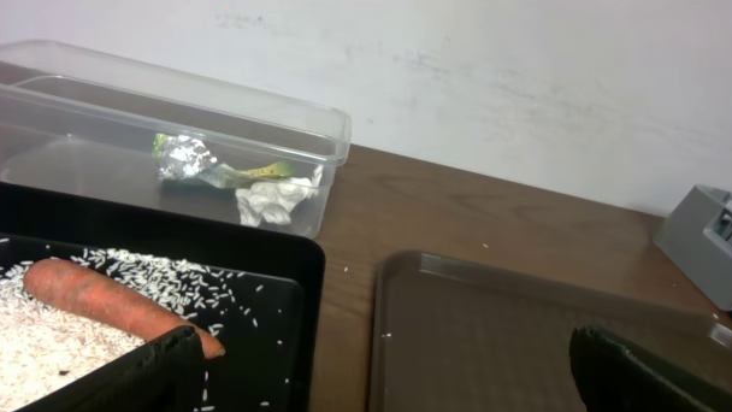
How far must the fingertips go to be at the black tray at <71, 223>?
0.317 m.
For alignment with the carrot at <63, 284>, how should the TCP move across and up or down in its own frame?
0.204 m left, 0.080 m down.
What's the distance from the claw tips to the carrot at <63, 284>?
0.254 m.
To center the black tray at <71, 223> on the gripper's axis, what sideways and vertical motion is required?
0.243 m left, 0.070 m down.
